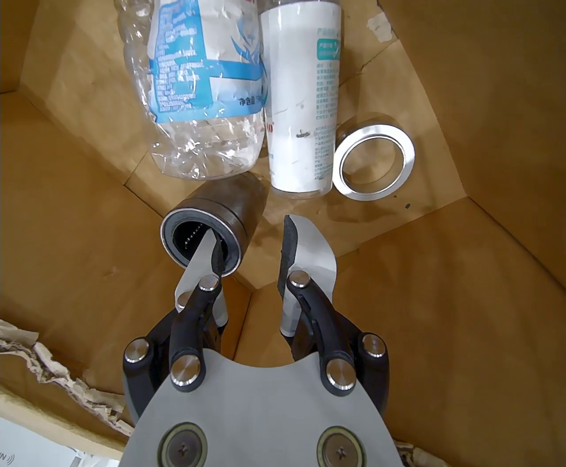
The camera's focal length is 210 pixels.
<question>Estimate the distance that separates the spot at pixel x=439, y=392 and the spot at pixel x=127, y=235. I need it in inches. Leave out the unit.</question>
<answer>8.7</answer>
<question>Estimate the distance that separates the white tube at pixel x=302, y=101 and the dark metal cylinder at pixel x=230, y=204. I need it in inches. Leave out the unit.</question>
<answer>2.6</answer>
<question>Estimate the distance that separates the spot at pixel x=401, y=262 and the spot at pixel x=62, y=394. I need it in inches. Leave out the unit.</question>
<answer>8.8</answer>
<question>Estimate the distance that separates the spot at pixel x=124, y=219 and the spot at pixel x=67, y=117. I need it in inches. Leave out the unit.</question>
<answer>3.7</answer>
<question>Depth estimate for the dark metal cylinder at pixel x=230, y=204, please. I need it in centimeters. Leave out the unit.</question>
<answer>12.7</answer>
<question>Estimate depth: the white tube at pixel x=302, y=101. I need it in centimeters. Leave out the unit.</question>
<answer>9.9</answer>
